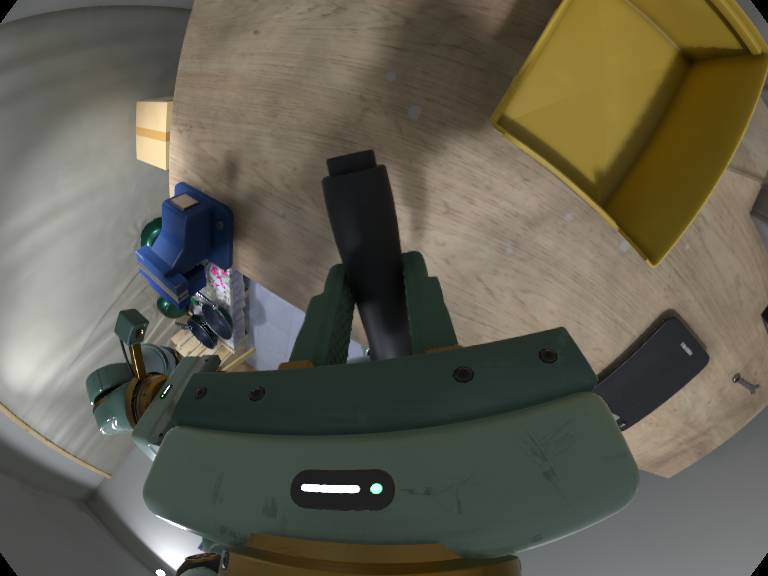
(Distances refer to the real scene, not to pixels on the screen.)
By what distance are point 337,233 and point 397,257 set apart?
1.16 inches

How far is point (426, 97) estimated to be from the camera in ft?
0.76

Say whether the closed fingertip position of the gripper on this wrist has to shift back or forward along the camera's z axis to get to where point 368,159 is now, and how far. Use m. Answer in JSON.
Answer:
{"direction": "back", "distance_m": 0.045}

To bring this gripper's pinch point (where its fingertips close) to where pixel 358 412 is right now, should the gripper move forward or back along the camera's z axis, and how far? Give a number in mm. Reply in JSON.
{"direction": "back", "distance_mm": 98}

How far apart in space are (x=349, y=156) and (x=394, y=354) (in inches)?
4.04

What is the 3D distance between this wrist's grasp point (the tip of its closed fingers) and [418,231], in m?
0.18

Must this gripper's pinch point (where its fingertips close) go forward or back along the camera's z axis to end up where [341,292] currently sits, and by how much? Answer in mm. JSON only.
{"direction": "back", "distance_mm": 28}

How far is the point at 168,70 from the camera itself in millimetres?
859

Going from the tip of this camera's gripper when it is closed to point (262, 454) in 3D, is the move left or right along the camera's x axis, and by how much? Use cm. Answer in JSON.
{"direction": "left", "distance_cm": 2.2}

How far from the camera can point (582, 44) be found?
0.14m

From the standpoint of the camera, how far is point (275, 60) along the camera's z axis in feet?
0.81

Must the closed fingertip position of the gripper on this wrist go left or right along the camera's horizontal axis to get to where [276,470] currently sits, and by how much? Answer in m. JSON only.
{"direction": "left", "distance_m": 0.018}

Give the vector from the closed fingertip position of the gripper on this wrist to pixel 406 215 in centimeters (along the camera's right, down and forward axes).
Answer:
(2.8, -7.4, 15.6)

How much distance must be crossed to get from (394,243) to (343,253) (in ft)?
0.08

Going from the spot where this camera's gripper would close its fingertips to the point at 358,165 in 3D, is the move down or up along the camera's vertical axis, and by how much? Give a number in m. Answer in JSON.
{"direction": "up", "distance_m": 0.042}

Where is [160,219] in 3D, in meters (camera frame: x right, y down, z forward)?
(-1.428, -0.438, 1.361)

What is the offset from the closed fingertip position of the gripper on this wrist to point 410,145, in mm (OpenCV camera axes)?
(31, -140, 113)

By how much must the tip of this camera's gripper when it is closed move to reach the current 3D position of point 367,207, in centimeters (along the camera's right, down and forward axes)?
(-0.4, -2.5, -4.2)

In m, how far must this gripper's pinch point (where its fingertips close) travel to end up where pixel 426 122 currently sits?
0.19

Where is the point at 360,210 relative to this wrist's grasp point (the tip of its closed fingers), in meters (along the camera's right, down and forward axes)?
(-0.006, -0.023, -0.042)
